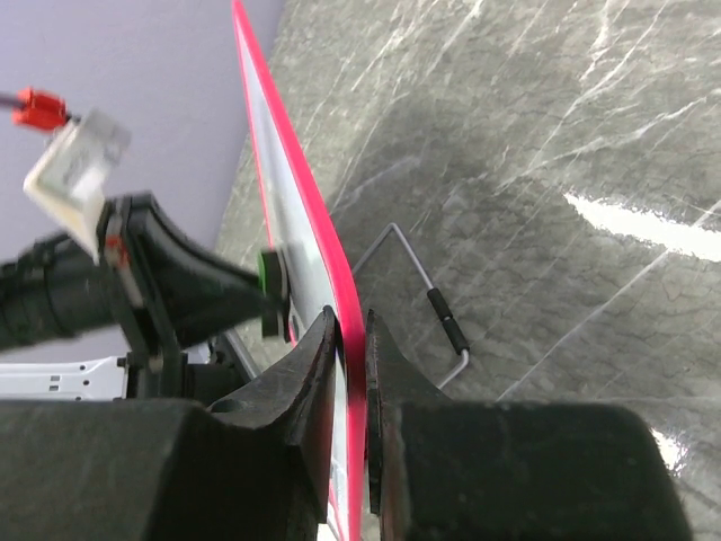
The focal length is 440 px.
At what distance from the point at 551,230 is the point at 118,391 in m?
0.478

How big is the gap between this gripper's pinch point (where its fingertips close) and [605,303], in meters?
0.166

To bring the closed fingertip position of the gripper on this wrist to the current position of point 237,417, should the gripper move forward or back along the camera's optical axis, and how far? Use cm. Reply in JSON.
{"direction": "back", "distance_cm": 8.2}

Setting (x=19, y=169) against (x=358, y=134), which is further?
(x=19, y=169)

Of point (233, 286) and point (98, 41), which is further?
point (98, 41)

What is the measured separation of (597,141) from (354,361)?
0.724 ft

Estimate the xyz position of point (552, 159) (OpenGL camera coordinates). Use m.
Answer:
(0.118, 0.070, -0.284)

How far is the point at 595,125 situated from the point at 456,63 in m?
0.149

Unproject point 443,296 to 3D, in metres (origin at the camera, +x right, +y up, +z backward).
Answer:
(0.056, -0.021, -0.339)

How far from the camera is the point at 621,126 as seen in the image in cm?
25.2

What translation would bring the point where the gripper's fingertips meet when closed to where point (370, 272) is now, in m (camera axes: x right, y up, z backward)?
(0.006, 0.015, -0.269)

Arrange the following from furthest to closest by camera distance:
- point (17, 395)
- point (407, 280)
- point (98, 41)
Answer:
point (98, 41), point (17, 395), point (407, 280)

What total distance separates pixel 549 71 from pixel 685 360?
0.199m

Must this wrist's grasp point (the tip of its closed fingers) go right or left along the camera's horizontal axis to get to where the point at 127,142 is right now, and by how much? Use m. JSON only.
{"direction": "left", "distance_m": 0.122}

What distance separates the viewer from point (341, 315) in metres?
0.124

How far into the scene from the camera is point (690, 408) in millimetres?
206

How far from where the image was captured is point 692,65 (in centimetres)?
22.8

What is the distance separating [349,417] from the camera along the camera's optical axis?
0.131m

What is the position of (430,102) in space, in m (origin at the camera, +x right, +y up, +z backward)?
(0.054, 0.146, -0.387)

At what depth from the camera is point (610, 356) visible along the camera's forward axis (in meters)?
0.237

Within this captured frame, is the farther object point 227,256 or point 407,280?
point 227,256

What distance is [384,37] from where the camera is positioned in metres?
0.463

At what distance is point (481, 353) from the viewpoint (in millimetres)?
304

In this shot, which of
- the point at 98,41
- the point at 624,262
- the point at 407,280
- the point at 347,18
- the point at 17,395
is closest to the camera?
the point at 624,262

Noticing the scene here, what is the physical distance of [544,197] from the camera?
0.933ft

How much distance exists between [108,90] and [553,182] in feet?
2.216
